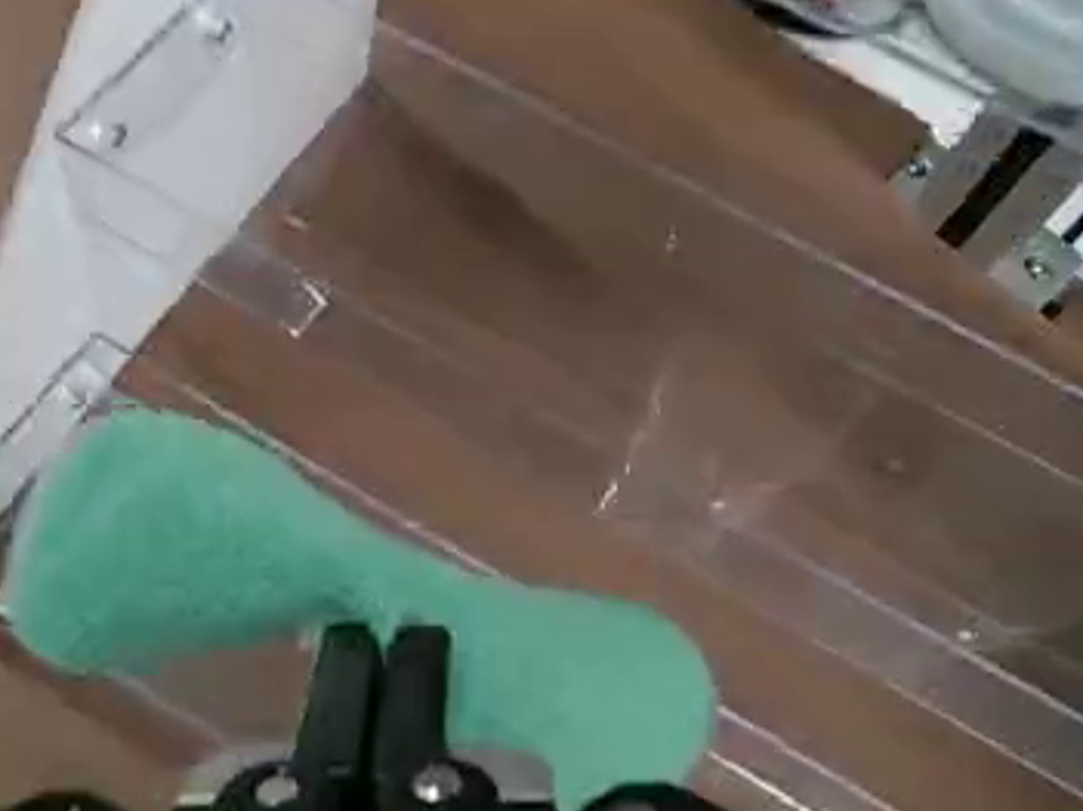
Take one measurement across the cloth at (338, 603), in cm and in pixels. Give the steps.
Real span ≈ 10.4 cm
Endpoints: (20, 512), (714, 711)
Span in pixels = sqrt((714 - 20)^2 + (711 - 512)^2) = 722 px
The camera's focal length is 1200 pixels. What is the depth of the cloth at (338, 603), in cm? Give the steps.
Depth = focal length * real span / span in pixels = 1200 * 10.4 / 722 = 17.3 cm
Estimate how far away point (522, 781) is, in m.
0.115
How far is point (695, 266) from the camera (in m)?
0.437
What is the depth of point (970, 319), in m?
0.435
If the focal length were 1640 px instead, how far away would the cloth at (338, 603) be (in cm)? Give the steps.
Depth = focal length * real span / span in pixels = 1640 * 10.4 / 722 = 23.6 cm
